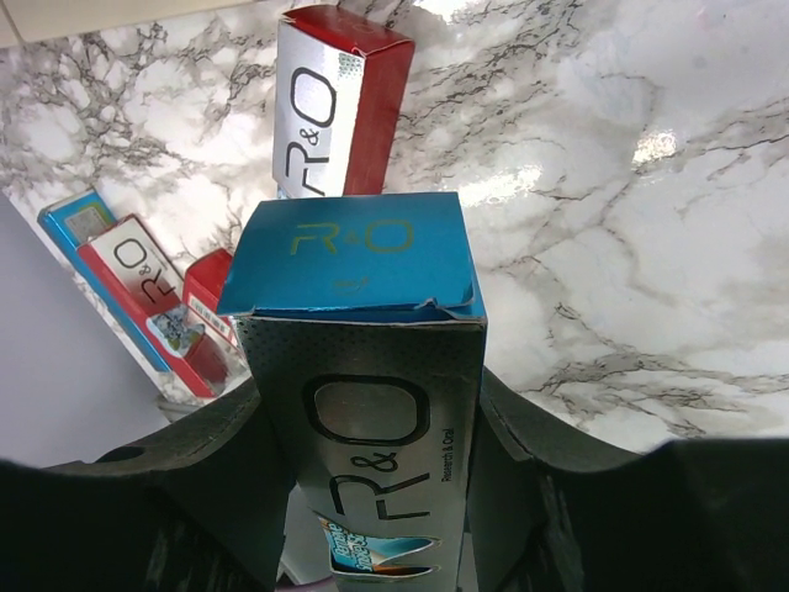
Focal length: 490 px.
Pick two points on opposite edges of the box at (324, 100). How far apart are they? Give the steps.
True size ≈ 6.0 cm
Opposite edges: (276, 99), (399, 104)
Size in pixels = √((399 - 276)² + (104 - 99)²) = 123 px
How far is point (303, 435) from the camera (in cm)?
10.6
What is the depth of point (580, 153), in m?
0.217
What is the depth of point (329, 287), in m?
0.087
